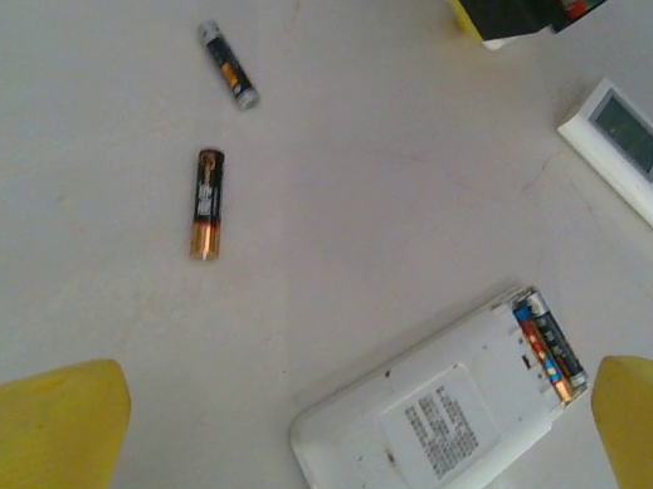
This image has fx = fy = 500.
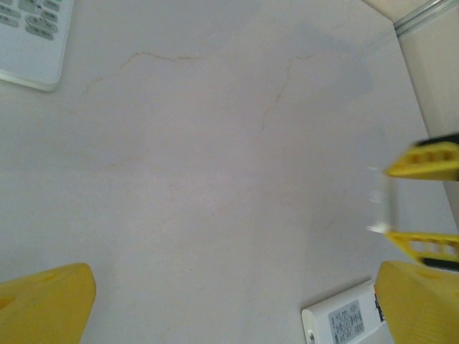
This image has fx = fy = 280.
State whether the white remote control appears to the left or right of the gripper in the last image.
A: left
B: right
A
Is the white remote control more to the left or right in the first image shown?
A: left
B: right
B
